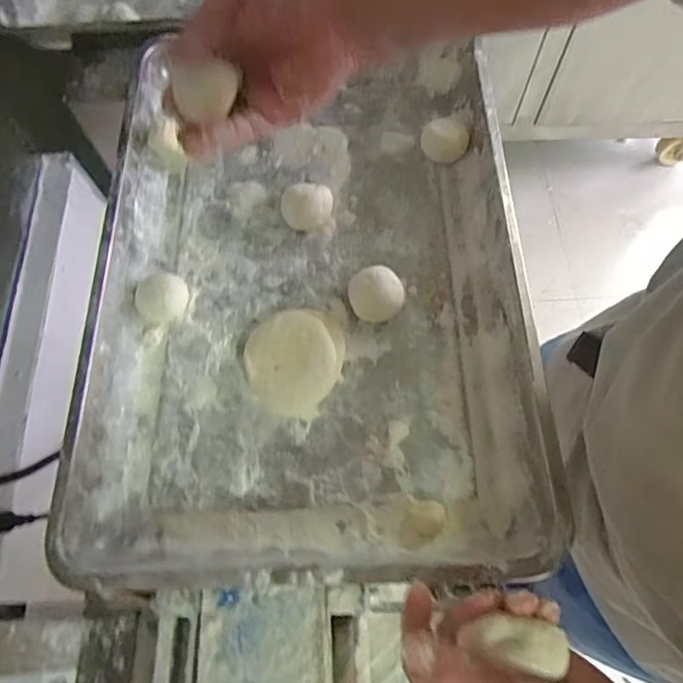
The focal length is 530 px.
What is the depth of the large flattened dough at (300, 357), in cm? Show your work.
Endpoints: (295, 309), (295, 419)
Actual size: about 10.2 cm
Apparent size = 419 - 309 = 110 px
Distance from the camera = focal length * actual size / apparent size = 530 * 10.2 / 110 = 49.1 cm
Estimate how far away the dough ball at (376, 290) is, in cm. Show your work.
Endpoints: (376, 264), (376, 323)
Actual size: about 5.7 cm
Apparent size = 323 - 264 = 59 px
Distance from the camera = focal length * actual size / apparent size = 530 * 5.7 / 59 = 51.2 cm
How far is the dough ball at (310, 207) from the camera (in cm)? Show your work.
Endpoints: (280, 207), (333, 207)
Actual size: about 5.6 cm
Apparent size = 333 - 280 = 53 px
Distance from the camera = focal length * actual size / apparent size = 530 * 5.6 / 53 = 56.0 cm
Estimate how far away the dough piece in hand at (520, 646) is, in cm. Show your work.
Endpoints: (459, 630), (570, 660)
Actual size: about 6.3 cm
Apparent size = sqrt((570 - 459)^2 + (660 - 630)^2) = 115 px
Distance from the camera = focal length * actual size / apparent size = 530 * 6.3 / 115 = 29.0 cm
